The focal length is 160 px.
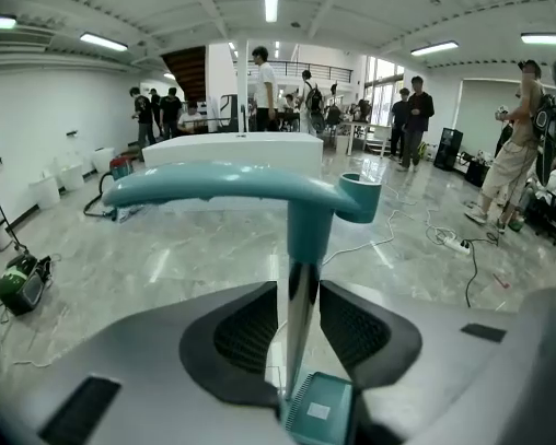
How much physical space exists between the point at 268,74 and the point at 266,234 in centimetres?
218.2

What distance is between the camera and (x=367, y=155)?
11.421 feet

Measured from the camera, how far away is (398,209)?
1395 millimetres

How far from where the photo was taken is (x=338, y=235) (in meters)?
1.147

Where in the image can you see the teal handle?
[227, 185]

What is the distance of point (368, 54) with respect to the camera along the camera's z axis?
97.90 inches

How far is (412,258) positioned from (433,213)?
0.909 m

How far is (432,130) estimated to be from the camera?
3.101m

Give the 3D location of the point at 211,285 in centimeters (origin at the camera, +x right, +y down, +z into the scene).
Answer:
(-34.8, 33.3, 84.2)

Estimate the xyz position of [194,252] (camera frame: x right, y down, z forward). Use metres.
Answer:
(-0.543, 0.197, 1.048)

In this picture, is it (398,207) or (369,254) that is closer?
(369,254)

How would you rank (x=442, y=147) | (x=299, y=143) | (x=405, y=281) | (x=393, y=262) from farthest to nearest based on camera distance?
1. (x=442, y=147)
2. (x=299, y=143)
3. (x=393, y=262)
4. (x=405, y=281)

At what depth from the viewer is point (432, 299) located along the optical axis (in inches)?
24.63

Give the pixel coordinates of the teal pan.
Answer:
(321, 412)

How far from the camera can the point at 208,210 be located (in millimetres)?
1466

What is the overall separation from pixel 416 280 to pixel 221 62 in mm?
6208

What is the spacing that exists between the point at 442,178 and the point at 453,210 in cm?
167.8

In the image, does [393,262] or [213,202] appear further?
[213,202]

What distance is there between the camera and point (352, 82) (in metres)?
4.817
